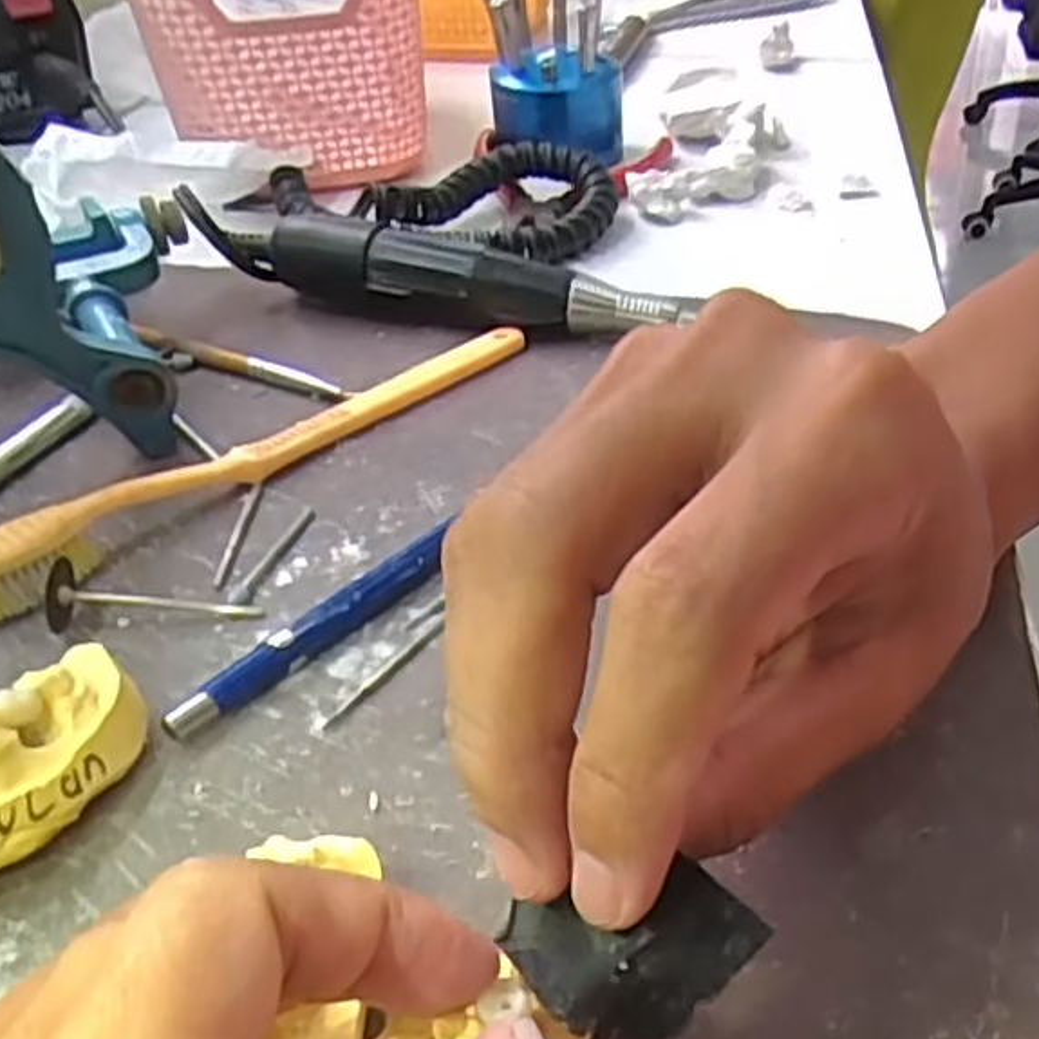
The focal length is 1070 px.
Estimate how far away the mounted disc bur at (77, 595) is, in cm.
25.2
